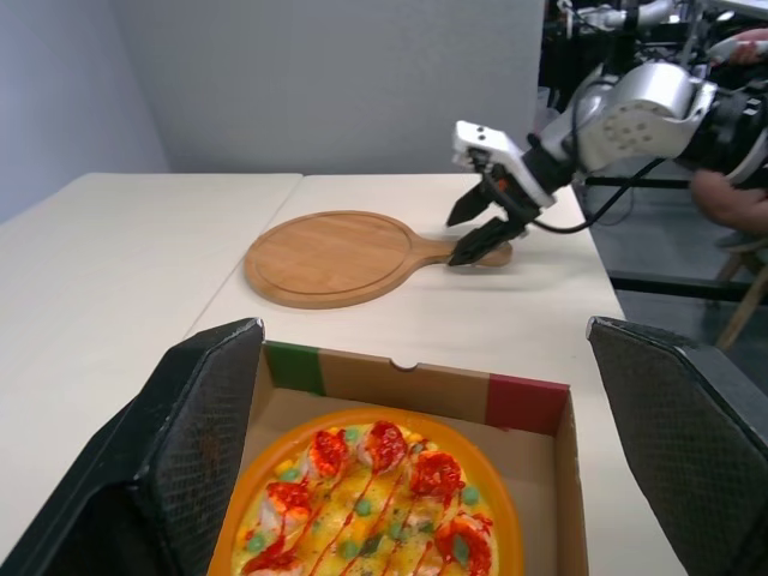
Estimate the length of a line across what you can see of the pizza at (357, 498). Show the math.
True size ≈ 13.4 cm
Opposite edges: (253, 498), (483, 498)
Size in the image = 483 - 253 = 230 px
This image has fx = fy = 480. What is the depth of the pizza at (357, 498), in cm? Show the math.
Distance = focal length × true size / size in the image = 480 × 13.4 / 230 = 28.0 cm
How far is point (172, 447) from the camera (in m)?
0.061
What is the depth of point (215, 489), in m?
0.073
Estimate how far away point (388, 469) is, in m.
0.286
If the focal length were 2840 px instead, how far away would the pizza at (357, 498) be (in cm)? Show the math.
Distance = focal length × true size / size in the image = 2840 × 13.4 / 230 = 165.5 cm
